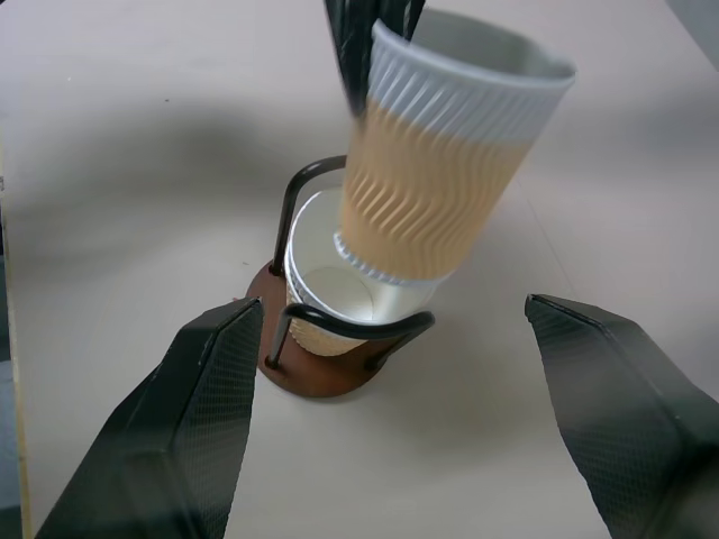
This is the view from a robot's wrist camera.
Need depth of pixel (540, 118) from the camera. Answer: 12.5 cm.
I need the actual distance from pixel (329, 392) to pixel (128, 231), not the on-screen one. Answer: 16.5 cm.
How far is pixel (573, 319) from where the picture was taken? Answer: 8.4 cm.
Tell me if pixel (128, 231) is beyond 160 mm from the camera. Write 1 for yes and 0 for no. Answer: 1
